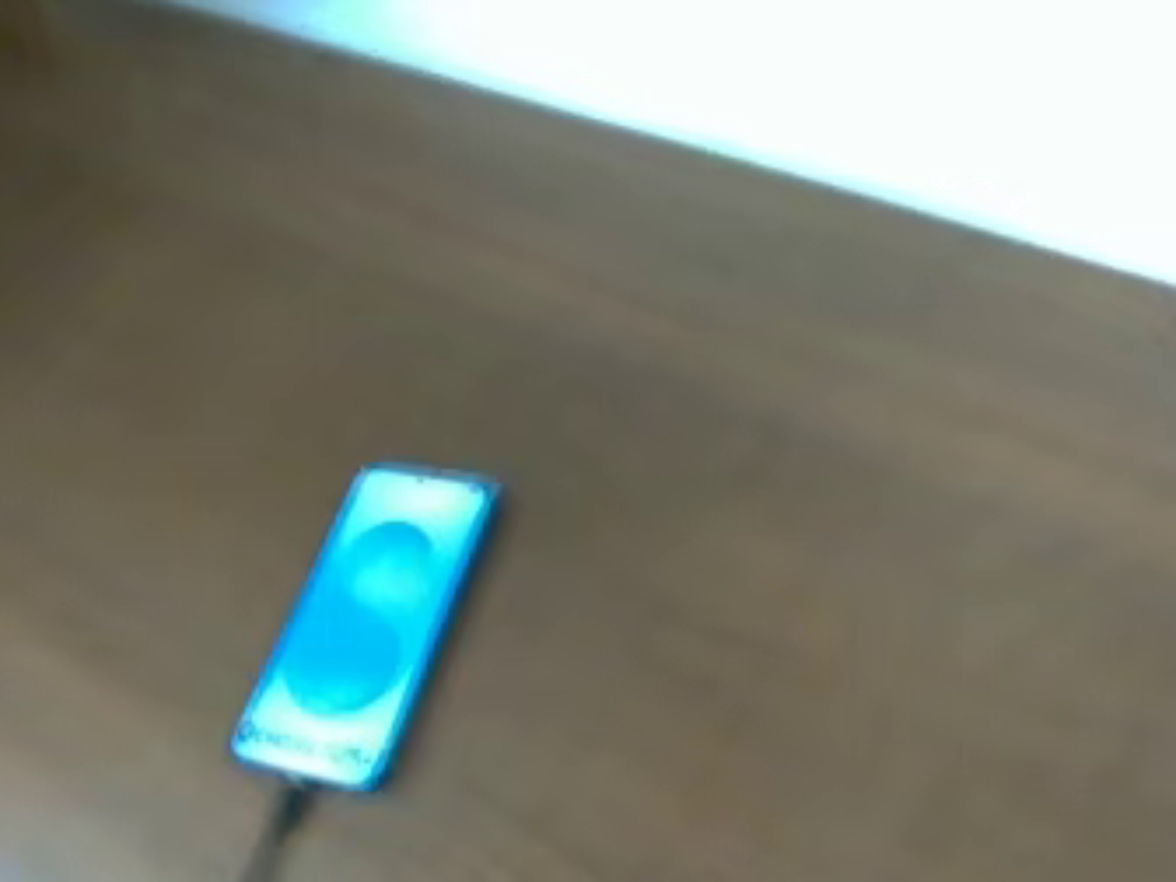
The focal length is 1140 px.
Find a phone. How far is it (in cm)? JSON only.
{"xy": [344, 680], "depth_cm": 51.1}
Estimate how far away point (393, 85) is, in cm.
75.2
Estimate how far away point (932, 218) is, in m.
0.597
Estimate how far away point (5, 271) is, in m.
0.732
